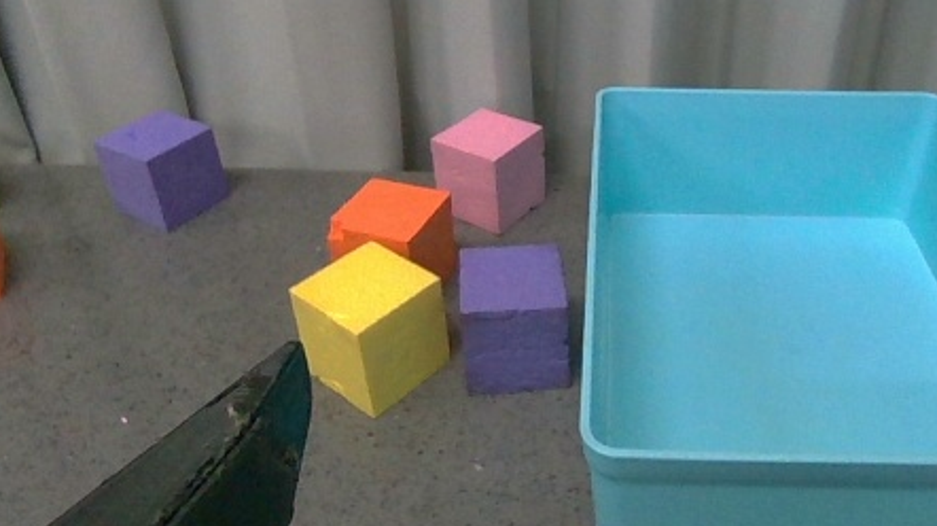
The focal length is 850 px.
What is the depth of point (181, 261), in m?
0.586
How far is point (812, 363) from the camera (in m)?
0.494
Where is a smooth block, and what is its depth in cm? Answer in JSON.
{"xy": [488, 155], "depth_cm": 59.1}
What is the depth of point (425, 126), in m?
0.712
